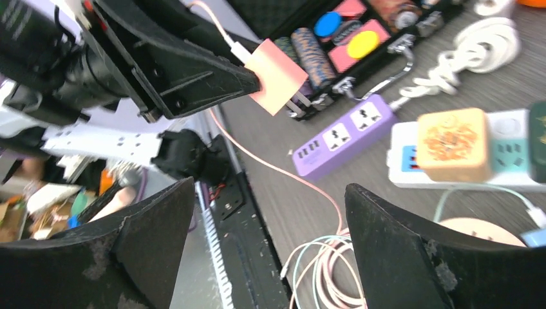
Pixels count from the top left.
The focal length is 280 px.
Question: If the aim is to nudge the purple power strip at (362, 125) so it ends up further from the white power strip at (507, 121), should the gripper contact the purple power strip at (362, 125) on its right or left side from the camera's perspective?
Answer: Right.

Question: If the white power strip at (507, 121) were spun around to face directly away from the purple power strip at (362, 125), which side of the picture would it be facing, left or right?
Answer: Right.

